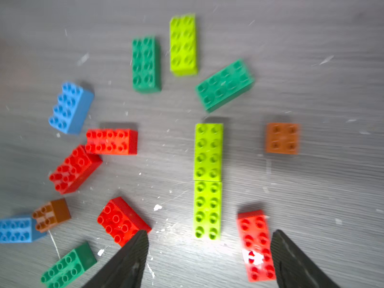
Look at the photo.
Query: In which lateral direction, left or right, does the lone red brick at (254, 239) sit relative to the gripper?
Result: right
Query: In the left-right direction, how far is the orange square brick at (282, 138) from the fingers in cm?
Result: right 7.5
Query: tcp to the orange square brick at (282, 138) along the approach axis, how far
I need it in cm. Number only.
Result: 9.9
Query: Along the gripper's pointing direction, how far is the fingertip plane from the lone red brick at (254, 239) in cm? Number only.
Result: 5.3
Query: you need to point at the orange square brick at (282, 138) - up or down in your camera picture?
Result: up
